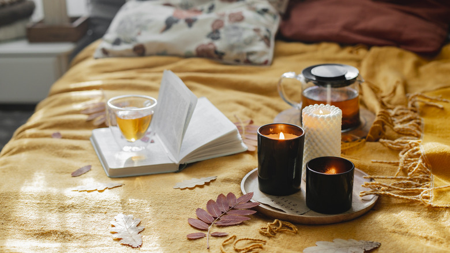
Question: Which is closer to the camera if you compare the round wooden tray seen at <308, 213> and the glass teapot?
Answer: The round wooden tray.

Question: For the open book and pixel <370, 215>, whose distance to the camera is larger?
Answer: The open book.

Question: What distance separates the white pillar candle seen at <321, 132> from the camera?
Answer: 3.9 ft.

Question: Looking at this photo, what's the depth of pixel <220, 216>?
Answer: 3.8 ft.

